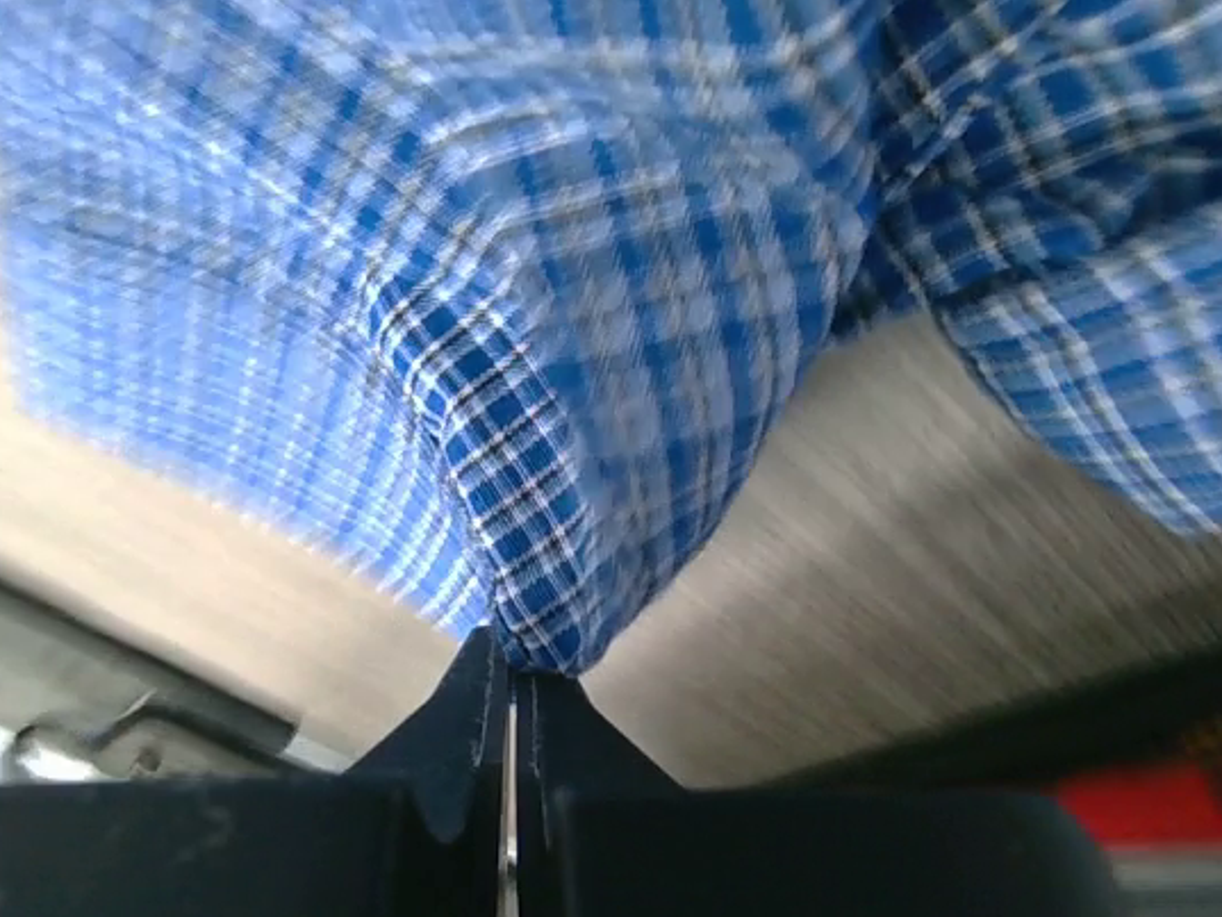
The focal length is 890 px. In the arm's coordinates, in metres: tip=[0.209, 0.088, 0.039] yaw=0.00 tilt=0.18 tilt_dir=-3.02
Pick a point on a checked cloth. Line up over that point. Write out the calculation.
Checked cloth: pixel (599, 337)
Where the gripper would land: (548, 511)
Gap right in the image ≈ 0.009 m
Gap up in the image ≈ 0.064 m
Image right, in the arm's axes = (cos(yaw), sin(yaw)) = (cos(0.00), sin(0.00)) = (1.000, 0.000)
Image up, in the arm's axes = (-sin(yaw), cos(yaw)) = (0.000, 1.000)
Move = gap right * image right + gap up * image up = 0.009 * (1.000, 0.000) + 0.064 * (0.000, 1.000) = (0.009, 0.064) m
New position = tip + move = (0.209, 0.088) + (0.009, 0.064) = (0.218, 0.152) m
Length of the move = sqrt(0.009^2 + 0.064^2) = 0.065 m
Already lined up (within 0.02 m)? 0.065 >= 0.02, so no
